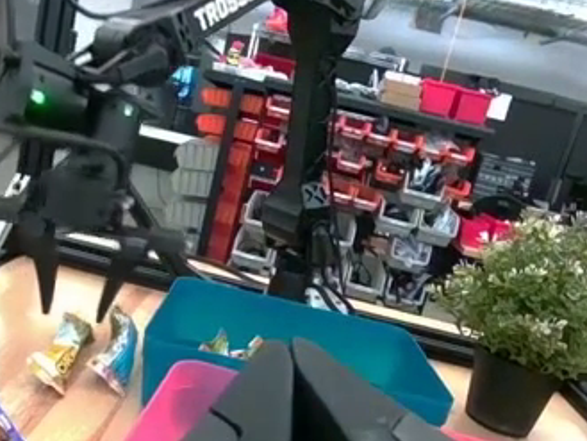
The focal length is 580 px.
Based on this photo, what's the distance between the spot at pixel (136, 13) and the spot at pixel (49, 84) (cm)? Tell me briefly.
Close to 11.0 centimetres.
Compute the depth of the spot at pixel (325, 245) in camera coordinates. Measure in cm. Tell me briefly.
I'd estimate 75.0 centimetres.
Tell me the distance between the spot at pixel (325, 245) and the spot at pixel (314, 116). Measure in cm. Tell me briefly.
Around 16.3 centimetres, point to point.
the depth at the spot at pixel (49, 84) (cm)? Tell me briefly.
46.4 centimetres, roughly.
